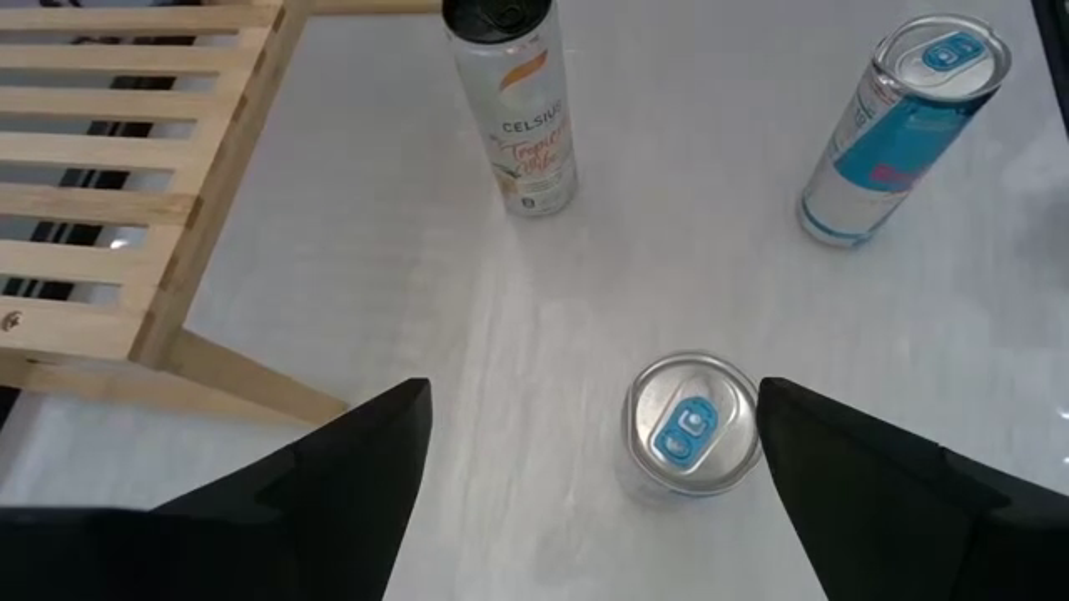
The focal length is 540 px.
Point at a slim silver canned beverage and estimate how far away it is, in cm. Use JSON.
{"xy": [937, 69], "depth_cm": 23.7}
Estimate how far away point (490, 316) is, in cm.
36.4
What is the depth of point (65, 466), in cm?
36.0
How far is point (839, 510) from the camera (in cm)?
8.0
